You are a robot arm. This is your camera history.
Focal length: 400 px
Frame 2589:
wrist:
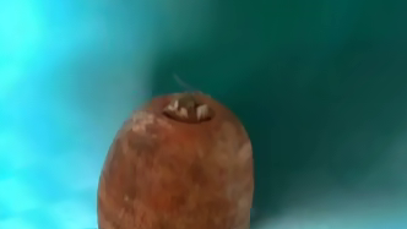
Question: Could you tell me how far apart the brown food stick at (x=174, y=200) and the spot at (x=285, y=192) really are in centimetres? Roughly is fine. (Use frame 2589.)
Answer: 4 centimeters.

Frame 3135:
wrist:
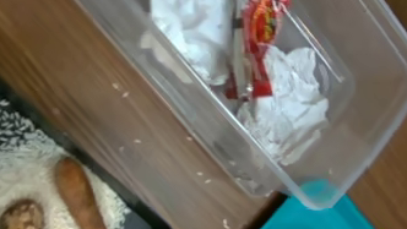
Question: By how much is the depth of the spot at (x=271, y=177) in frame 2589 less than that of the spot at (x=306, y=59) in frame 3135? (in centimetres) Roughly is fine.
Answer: 33 centimeters.

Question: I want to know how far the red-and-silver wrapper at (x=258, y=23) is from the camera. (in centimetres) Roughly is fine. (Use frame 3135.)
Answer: 40 centimeters.

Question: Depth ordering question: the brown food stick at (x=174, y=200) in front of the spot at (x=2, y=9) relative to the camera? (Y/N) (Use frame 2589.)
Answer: Y.

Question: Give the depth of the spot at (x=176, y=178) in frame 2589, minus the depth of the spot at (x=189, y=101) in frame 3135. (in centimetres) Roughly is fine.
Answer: -32 centimeters.

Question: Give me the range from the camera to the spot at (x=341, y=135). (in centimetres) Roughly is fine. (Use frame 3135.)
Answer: 40 centimeters.

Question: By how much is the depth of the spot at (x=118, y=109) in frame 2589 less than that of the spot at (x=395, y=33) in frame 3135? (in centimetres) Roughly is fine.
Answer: 28 centimeters.

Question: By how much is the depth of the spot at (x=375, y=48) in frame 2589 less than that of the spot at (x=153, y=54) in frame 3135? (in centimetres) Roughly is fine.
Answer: 29 centimeters.

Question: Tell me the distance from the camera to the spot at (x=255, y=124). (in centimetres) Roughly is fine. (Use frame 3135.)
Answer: 40 centimeters.

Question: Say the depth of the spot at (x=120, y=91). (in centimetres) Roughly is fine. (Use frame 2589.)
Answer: 9 centimeters.

